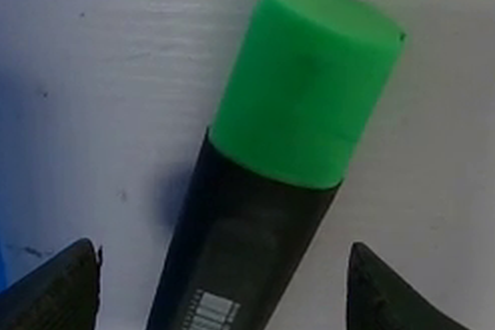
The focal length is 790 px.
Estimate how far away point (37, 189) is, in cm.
17.4
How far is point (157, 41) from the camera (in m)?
0.150
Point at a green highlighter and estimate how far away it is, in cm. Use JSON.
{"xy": [321, 51], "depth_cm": 13.0}
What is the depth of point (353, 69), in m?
0.132
